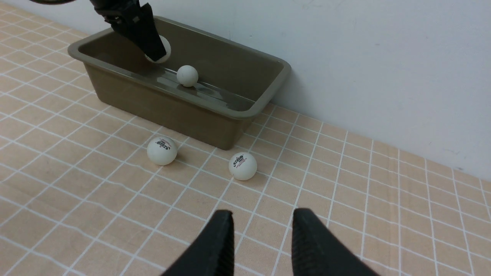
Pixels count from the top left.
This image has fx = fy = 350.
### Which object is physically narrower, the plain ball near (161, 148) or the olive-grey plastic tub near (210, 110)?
the plain ball

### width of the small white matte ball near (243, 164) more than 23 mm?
yes

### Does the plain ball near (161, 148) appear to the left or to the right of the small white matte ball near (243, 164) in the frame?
left

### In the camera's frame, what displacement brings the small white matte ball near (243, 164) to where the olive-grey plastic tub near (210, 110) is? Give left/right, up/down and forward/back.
44 mm left, 73 mm up, 3 mm back

